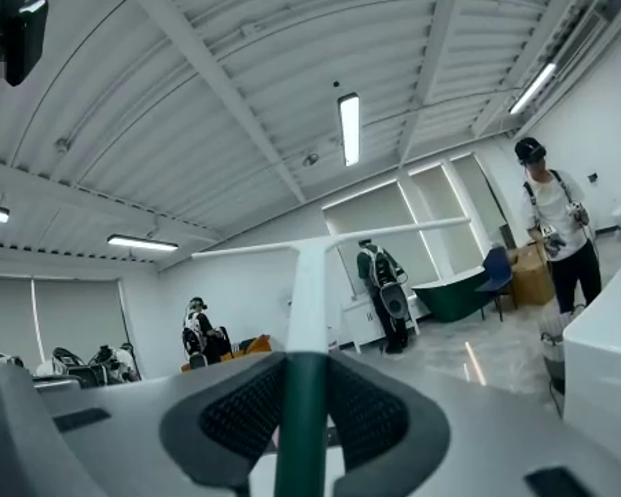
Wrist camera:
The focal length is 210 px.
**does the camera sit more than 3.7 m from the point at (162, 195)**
No

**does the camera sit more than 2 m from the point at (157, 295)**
Yes

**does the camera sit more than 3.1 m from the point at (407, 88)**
No

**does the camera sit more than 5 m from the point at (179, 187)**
No

